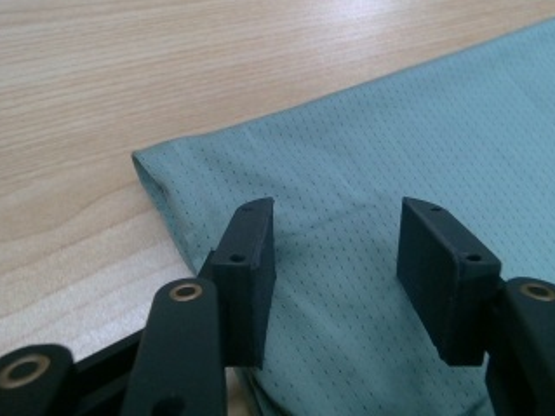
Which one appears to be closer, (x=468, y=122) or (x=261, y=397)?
(x=261, y=397)

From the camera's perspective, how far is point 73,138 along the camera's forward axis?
128 mm

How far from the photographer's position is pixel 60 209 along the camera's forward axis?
117 millimetres

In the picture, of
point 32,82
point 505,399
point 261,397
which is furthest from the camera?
point 32,82

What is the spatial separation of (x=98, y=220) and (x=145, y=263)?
0.068 ft

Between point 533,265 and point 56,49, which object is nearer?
point 533,265

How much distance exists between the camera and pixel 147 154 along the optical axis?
0.387ft

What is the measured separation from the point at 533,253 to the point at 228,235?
8.5 cm

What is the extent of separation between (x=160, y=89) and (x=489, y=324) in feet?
0.411

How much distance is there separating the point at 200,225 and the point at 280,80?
0.071 metres

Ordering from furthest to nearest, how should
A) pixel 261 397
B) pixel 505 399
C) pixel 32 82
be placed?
pixel 32 82 > pixel 261 397 > pixel 505 399

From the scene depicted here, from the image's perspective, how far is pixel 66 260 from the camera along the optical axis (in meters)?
0.111

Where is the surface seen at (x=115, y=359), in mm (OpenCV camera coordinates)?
(-27, 25, 63)

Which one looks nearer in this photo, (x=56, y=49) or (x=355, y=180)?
(x=355, y=180)

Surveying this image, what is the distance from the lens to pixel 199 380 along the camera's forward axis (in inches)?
1.88

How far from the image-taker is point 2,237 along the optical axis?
11.3 cm

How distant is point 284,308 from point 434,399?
1.58 inches

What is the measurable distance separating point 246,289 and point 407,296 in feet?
0.154

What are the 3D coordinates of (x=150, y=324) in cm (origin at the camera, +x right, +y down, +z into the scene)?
(-1.9, 1.8, 5.8)

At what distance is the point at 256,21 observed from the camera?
153 mm

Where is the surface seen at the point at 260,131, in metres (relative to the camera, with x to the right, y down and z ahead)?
(-0.005, -0.024, 0.116)

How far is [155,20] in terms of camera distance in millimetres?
152

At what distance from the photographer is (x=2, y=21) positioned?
0.488 ft
